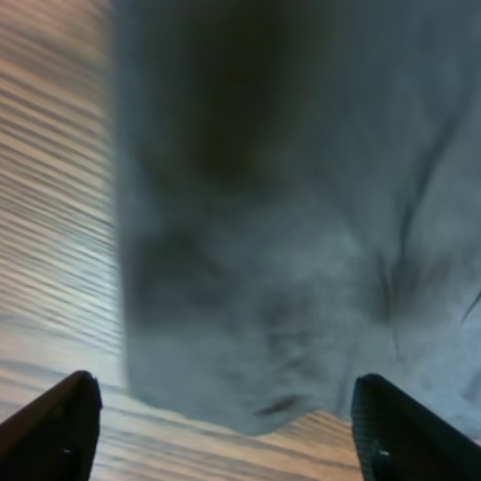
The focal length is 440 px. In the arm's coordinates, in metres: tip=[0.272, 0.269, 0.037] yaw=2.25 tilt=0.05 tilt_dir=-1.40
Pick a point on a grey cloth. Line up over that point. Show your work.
Grey cloth: at (386, 151)
Going straight down, the gripper lands at: (231, 290)
Offset right in the image: about 0.041 m
Offset up in the image: about 0.045 m
Image right, in the arm's axes = (cos(yaw), sin(yaw)) = (cos(2.25), sin(2.25)) = (-0.628, 0.778)
Image up, in the arm's axes = (-sin(yaw), cos(yaw)) = (-0.778, -0.628)
Move = offset right * image right + offset up * image up = 0.041 * (-0.628, 0.778) + 0.045 * (-0.778, -0.628) = (-0.061, 0.004) m
Goal = tip + move = (0.272, 0.269) + (-0.061, 0.004) = (0.211, 0.273) m
Distance to move = sqrt((-0.061)^2 + 0.004^2) = 0.061 m
Lined up already (within 0.02 m)? 0.061 >= 0.02, so no
